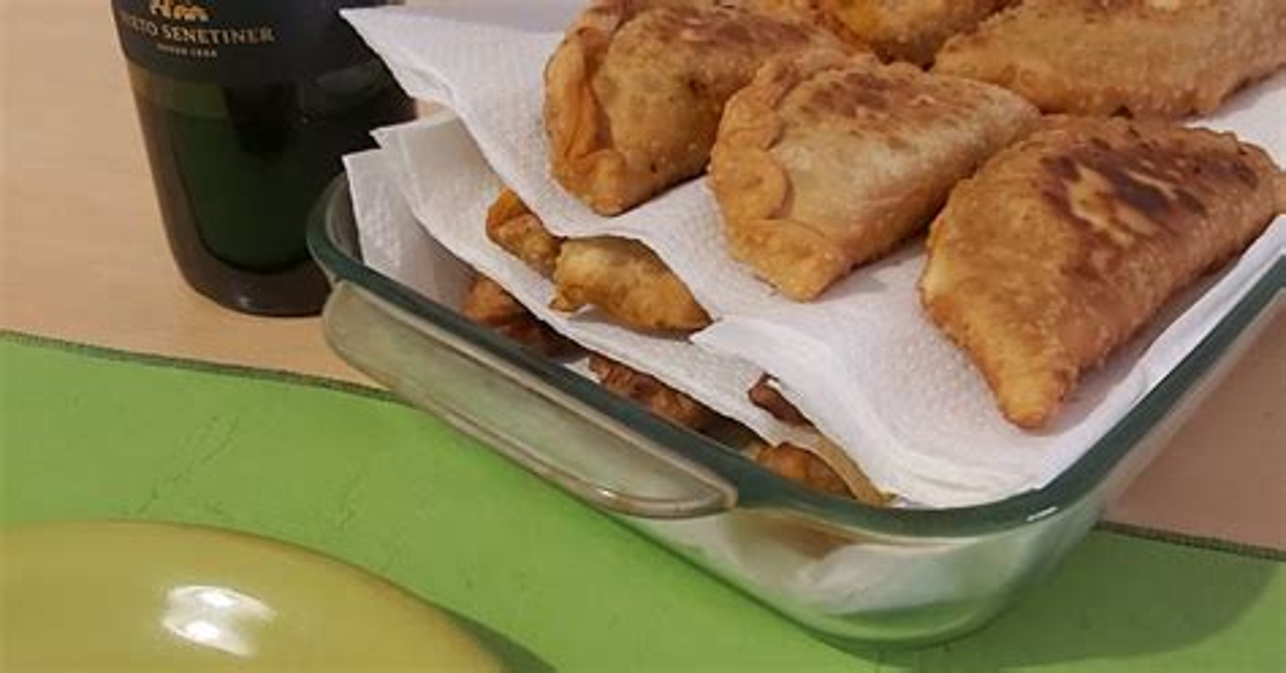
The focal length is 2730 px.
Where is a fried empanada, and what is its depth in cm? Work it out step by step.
Position in the image: (847, 161)
Edge pixels: (723, 213), (1010, 93)
Span in the image = √((1010 - 723)² + (213 - 93)²) = 311 px
Real span ≈ 11.0 cm
Depth = focal length × real span / span in the image = 2730 × 11.0 / 311 = 96.6 cm
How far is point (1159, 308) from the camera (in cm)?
95.3
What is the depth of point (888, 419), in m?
0.894
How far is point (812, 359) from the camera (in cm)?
90.3
